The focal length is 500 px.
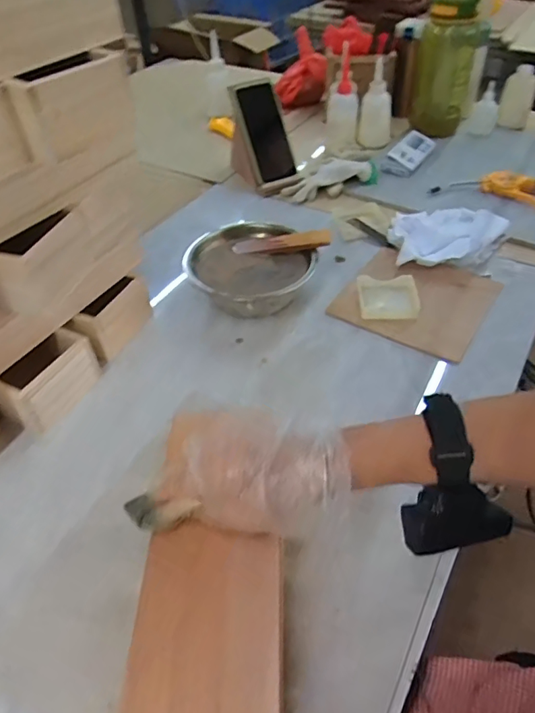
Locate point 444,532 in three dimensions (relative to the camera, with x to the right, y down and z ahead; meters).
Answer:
(0.123, 0.122, 0.347)

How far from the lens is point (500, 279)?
72.7 centimetres

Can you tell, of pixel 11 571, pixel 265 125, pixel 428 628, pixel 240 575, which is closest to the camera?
pixel 240 575

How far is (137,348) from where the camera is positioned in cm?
62.3

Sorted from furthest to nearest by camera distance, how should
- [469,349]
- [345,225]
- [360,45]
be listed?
1. [360,45]
2. [345,225]
3. [469,349]

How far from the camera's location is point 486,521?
0.347m

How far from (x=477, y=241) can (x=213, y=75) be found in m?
0.742

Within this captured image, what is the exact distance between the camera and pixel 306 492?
1.102ft

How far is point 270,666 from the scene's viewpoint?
0.329 metres

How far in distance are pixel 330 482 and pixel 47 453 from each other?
1.090 ft

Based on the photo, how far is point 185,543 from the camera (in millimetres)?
373

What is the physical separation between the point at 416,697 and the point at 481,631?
0.720 m

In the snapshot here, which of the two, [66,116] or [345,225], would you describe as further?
[345,225]

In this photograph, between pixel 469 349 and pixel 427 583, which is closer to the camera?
pixel 427 583

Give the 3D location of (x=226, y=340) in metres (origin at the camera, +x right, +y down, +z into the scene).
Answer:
(-0.054, -0.020, 0.647)

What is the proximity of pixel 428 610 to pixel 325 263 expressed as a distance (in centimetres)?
49.8

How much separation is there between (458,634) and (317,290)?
2.665 ft

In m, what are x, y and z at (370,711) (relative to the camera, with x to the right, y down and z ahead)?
(0.073, 0.252, 0.355)

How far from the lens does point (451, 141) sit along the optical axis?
1030mm

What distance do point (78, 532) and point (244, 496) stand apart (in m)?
0.206

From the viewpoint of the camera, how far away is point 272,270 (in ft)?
2.201

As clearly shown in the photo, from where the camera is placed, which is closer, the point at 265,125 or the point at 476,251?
the point at 476,251

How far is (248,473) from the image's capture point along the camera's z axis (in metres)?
0.336
